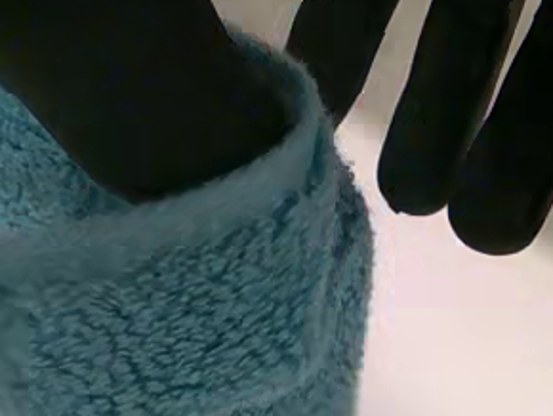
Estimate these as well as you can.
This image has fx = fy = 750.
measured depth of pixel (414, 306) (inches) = 19.7
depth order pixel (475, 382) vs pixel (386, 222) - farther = pixel (386, 222)
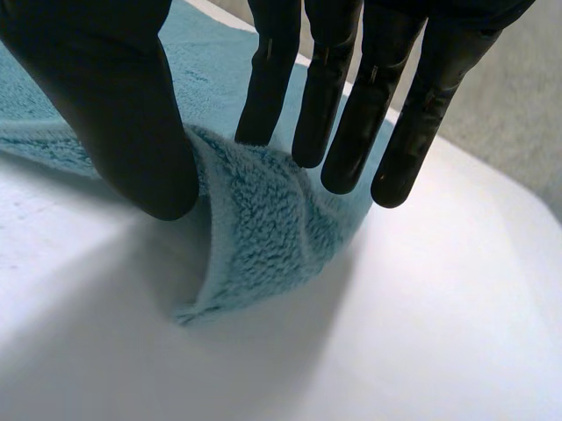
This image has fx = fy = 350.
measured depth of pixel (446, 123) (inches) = 22.6
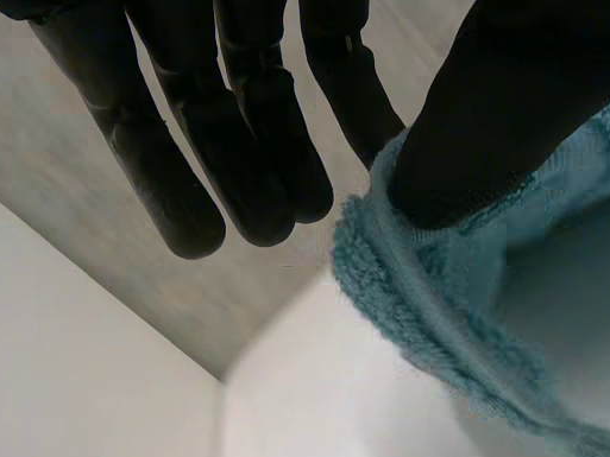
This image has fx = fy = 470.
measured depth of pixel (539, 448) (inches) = 9.0
